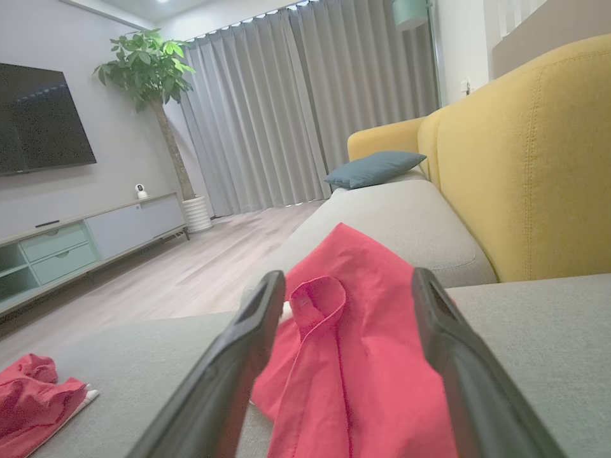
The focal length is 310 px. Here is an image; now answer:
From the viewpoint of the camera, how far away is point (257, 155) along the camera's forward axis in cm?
404.8

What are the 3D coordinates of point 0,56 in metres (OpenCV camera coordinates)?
(-2.069, -1.175, 2.350)

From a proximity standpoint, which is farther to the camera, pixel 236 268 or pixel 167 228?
pixel 167 228

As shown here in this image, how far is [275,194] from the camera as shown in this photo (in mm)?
4109

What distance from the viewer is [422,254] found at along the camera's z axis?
2.050ft

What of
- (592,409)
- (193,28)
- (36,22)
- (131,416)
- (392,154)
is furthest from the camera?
(193,28)

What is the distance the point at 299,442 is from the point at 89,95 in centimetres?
359.3

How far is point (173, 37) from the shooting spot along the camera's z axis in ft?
12.954

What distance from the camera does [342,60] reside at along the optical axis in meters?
3.514

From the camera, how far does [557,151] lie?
0.425 m

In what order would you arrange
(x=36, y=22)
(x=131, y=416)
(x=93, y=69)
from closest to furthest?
(x=131, y=416) < (x=36, y=22) < (x=93, y=69)

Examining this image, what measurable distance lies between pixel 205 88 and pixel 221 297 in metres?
3.237

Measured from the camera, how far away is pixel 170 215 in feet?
10.283

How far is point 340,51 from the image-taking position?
3.498m

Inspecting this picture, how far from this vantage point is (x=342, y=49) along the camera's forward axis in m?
3.490

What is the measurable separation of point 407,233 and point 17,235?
7.440 feet

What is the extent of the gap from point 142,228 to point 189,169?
4.688 ft

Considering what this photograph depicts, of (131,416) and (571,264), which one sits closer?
(131,416)

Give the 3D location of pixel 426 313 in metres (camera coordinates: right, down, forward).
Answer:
(0.034, 0.024, 0.084)

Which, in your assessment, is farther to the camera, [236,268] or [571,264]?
[236,268]

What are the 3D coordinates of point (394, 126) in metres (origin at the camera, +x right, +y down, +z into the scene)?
(0.787, -0.903, 2.760)

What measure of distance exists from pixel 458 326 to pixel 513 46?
5.180 ft

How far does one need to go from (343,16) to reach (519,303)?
3.850 meters
